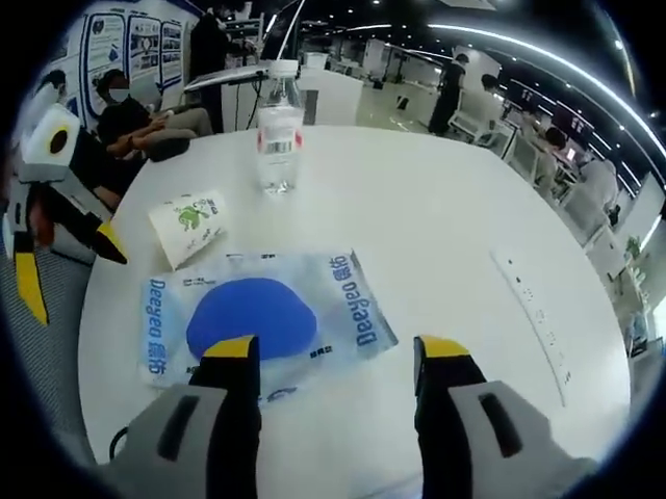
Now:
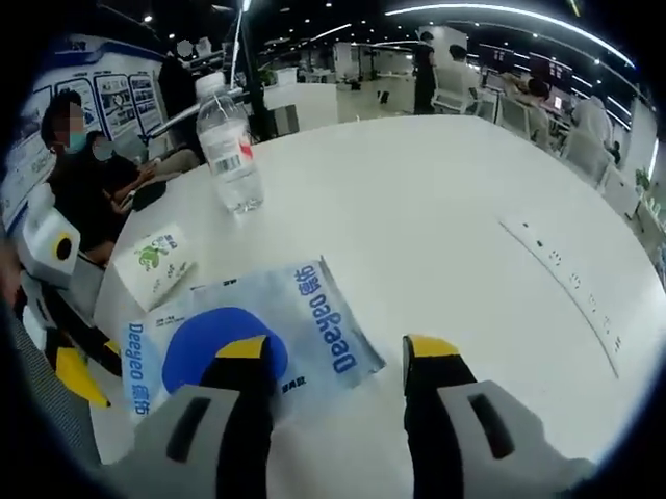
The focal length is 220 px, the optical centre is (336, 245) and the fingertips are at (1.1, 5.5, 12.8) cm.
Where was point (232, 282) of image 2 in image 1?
[270, 256]
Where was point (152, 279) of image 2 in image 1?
[188, 239]
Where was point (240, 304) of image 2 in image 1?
[278, 277]
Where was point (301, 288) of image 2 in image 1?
[334, 274]
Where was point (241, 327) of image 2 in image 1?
[277, 299]
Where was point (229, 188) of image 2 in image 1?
[271, 169]
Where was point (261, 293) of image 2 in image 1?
[298, 271]
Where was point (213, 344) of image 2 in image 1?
[246, 312]
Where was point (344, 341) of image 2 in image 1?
[369, 321]
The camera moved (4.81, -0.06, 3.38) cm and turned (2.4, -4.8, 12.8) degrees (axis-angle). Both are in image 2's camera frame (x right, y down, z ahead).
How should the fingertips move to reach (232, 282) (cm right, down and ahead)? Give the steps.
Same point in image 1: (270, 256)
Lens distortion: too large to triangulate
Estimated depth ≈ 17.3 cm
Right of the camera ≈ -9.0 cm
Down from the camera ≈ 3.2 cm
Offset = (right, down, depth) − fingertips = (-9.0, 3.2, 17.3) − (1.1, 5.5, 12.8) = (-10.1, -2.3, 4.5) cm
If I closed now, would that point be between the fingertips? no
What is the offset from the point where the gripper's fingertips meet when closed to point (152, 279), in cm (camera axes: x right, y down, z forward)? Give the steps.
Same point in image 1: (188, 239)
Lens distortion: too large to triangulate
Estimated depth ≈ 14.5 cm
Right of the camera ≈ -16.6 cm
Down from the camera ≈ 3.1 cm
Offset = (right, down, depth) − fingertips = (-16.6, 3.1, 14.5) − (1.1, 5.5, 12.8) = (-17.7, -2.4, 1.7) cm
If I closed now, would that point be between the fingertips? no
